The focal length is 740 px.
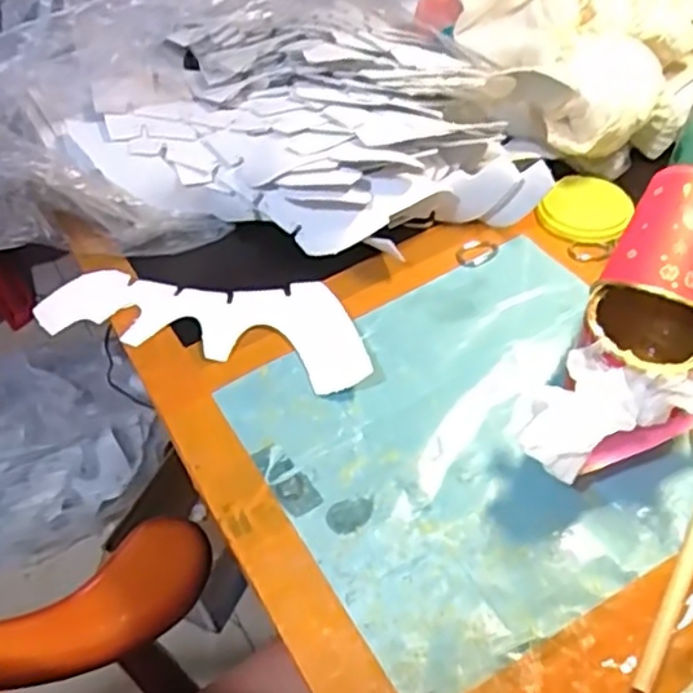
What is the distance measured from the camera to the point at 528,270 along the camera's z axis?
496 millimetres

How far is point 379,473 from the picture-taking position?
410 millimetres

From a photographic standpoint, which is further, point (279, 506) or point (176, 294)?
point (176, 294)

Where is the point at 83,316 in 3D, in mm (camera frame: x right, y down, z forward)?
(-177, -20, 497)

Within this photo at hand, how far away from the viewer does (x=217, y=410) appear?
445 mm

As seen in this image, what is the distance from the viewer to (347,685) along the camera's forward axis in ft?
1.135

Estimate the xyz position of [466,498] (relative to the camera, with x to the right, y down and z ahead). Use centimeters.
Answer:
(6.4, 8.2, 39.8)

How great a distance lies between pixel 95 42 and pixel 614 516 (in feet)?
1.426

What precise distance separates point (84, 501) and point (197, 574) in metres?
0.754

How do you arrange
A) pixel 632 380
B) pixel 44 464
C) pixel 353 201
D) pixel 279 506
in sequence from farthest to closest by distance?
pixel 44 464
pixel 353 201
pixel 279 506
pixel 632 380

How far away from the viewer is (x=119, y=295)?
0.506 metres

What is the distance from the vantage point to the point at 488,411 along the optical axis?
42.8cm

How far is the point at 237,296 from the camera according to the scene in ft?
1.637

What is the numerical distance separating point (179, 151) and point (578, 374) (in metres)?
0.316

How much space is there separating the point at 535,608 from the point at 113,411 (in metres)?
0.991

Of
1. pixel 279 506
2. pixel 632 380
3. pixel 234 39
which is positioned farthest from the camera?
pixel 234 39

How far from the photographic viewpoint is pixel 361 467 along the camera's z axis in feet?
1.358

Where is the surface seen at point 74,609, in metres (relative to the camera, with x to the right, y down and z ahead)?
(-0.165, 0.160, 0.448)

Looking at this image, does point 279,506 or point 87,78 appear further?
point 87,78

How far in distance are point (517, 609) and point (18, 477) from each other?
1.002 m

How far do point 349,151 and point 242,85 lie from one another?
12.0 centimetres

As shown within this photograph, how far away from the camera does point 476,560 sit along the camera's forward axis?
14.87 inches

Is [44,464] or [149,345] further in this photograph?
[44,464]
